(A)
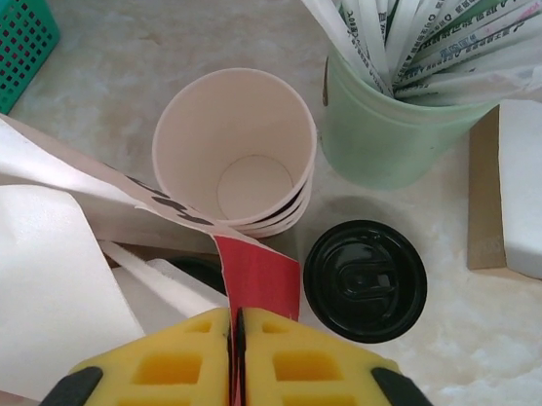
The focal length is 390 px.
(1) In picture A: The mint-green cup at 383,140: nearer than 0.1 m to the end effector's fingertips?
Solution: Nope.
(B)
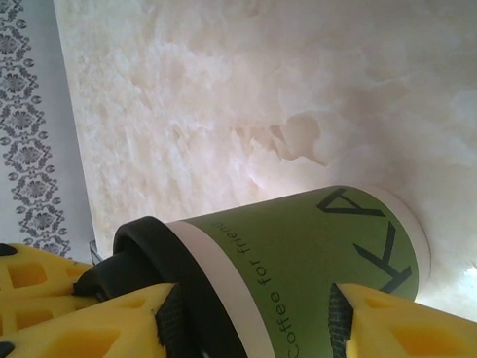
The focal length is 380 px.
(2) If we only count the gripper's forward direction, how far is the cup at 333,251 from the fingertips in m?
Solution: 0.033 m.
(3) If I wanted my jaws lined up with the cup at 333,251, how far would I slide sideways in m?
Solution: Right: 0.026 m.
